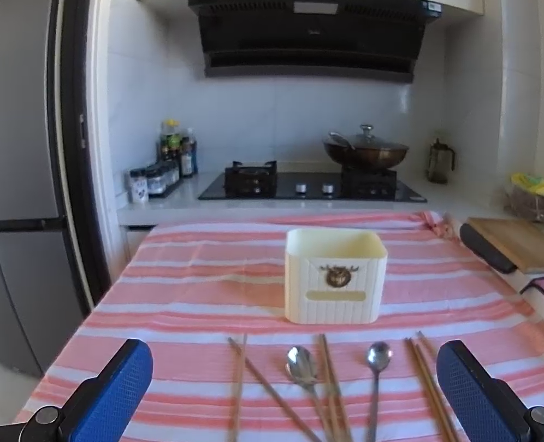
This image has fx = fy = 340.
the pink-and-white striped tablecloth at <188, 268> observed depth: 724 millimeters
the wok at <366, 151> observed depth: 1059 millimeters
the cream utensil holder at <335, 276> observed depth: 496 millimeters
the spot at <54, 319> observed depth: 1050 millimeters
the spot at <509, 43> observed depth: 817 millimeters
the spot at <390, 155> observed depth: 1090 millimeters
